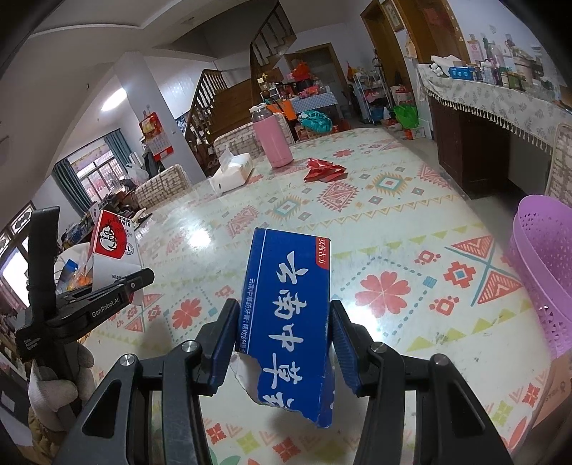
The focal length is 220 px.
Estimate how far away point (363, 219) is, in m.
0.283
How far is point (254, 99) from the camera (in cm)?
255.3
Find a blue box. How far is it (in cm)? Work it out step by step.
Location: (285, 309)
Edges: (238, 327), (328, 327)
Size in the image = 328 - 238 = 90 px
Real size ≈ 4.4 cm
Depth = focal length · real size / size in the image = 220 · 4.4 / 90 = 10.8 cm
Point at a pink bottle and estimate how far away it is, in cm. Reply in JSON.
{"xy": [269, 133], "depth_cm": 52.1}
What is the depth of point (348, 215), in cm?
30.4
